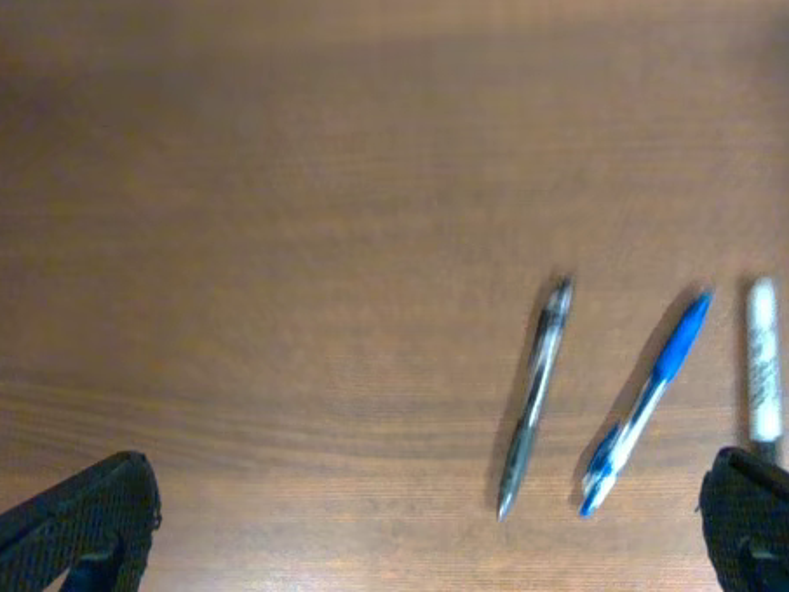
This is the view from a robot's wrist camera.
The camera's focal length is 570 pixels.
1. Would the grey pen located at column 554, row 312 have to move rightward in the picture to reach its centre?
no
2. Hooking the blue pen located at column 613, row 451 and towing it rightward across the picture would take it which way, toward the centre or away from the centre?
away from the centre
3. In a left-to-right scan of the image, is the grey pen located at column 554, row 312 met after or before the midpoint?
after
